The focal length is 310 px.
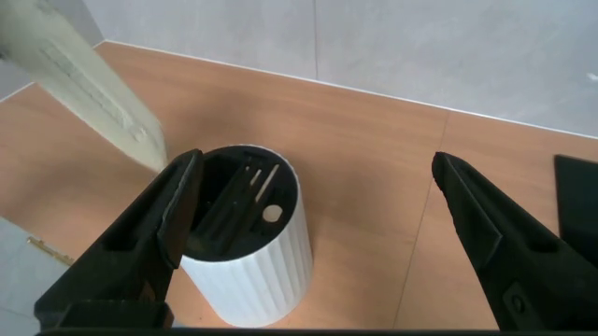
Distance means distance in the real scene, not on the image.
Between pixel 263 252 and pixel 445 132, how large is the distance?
48.8cm

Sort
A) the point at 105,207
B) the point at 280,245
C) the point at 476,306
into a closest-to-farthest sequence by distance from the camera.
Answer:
the point at 280,245, the point at 476,306, the point at 105,207

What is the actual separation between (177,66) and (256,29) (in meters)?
0.31

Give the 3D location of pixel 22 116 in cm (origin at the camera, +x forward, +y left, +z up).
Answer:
(82.9, 75.8, 14.4)

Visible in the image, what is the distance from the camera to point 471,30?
0.51 metres

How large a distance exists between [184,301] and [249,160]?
0.822 feet

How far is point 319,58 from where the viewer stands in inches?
27.15

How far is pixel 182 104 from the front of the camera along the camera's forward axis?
31.25 inches

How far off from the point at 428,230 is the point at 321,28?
1.476 feet

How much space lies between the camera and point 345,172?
590 millimetres

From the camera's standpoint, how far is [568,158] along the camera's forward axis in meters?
0.54

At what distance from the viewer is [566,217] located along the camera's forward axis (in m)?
0.48

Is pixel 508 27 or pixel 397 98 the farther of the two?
pixel 397 98

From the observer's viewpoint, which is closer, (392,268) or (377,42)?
(392,268)

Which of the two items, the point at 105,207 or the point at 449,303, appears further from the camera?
the point at 105,207

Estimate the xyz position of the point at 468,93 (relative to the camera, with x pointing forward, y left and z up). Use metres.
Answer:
(0.587, -0.332, 0.145)

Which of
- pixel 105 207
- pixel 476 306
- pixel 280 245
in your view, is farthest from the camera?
pixel 105 207

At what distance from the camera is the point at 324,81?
2.382ft

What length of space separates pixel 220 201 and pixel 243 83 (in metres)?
0.56

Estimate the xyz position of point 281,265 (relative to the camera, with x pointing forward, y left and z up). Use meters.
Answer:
(0.316, 0.017, -0.102)

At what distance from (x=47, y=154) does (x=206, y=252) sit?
0.67m

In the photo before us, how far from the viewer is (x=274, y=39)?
709 millimetres

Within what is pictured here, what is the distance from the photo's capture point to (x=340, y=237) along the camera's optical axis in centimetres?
49.5
